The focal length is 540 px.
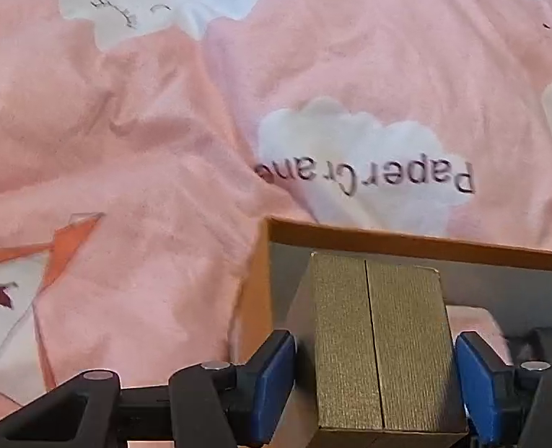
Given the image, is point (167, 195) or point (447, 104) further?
point (447, 104)

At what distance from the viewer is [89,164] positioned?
36.0 cm

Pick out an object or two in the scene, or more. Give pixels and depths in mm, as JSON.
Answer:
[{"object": "pink-quilted bed", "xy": [378, 37], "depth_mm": 430}, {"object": "pink blanket", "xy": [90, 93], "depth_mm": 369}, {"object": "gold box", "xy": [374, 353], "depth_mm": 134}]

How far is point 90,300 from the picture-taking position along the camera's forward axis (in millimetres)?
302

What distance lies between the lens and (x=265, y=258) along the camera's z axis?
0.24 metres

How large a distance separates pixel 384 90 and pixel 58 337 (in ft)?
0.97

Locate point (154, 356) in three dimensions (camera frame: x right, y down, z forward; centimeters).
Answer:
(-7.0, 7.4, 29.3)

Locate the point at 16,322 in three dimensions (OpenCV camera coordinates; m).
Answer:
(-0.150, 0.055, 0.279)

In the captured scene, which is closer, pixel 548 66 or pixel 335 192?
pixel 335 192

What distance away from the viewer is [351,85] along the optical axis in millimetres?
409

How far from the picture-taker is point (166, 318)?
1.016ft

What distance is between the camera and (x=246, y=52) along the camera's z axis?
1.374 ft

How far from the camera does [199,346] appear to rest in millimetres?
308

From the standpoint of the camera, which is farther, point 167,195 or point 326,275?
point 167,195

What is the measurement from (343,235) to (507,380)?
0.17 metres

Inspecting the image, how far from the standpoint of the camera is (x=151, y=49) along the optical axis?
42.0cm

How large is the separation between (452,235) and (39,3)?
420 mm

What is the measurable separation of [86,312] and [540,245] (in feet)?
1.11
